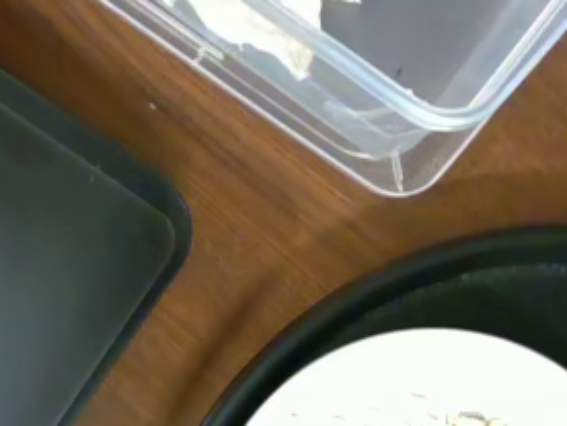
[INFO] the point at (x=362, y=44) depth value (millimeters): 304
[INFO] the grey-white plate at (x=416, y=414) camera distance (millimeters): 279
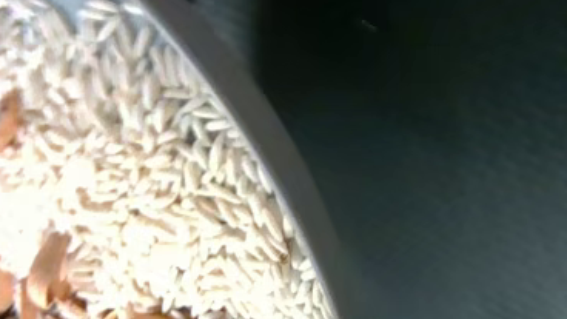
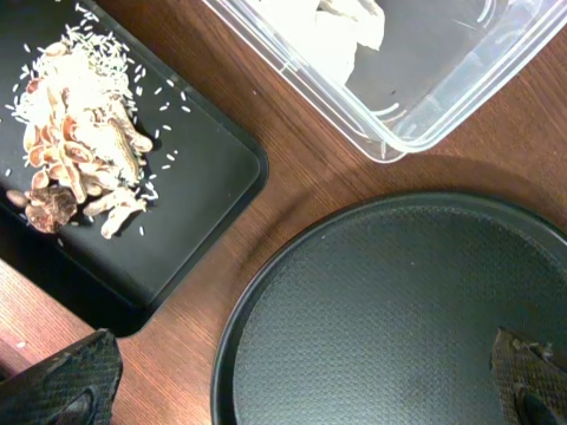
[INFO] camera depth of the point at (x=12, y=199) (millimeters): 324
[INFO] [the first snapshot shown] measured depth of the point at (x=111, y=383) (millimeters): 282
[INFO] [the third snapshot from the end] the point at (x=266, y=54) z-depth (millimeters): 296
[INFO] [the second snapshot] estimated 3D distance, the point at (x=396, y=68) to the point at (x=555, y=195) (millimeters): 63
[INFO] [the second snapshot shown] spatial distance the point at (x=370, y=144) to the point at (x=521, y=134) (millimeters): 51
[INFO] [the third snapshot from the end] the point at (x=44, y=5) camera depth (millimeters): 302
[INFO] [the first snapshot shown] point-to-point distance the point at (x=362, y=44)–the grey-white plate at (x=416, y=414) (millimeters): 163
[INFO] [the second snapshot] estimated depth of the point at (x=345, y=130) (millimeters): 175
